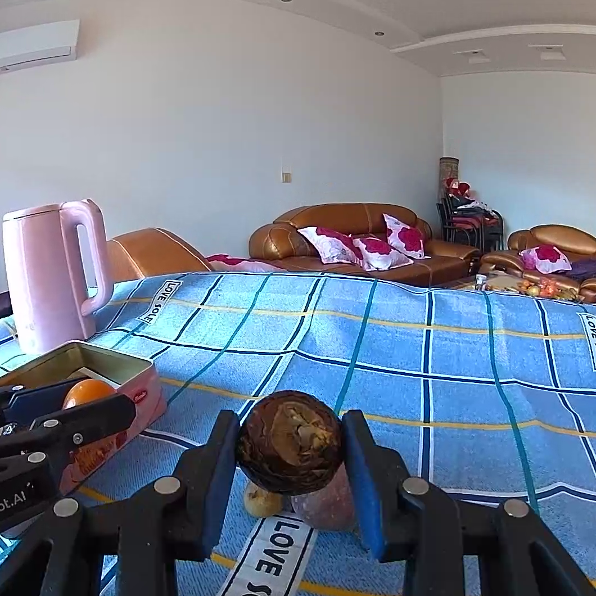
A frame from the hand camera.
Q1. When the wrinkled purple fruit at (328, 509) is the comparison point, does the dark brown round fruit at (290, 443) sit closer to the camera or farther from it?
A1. closer

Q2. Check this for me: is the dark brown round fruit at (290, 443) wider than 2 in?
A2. no

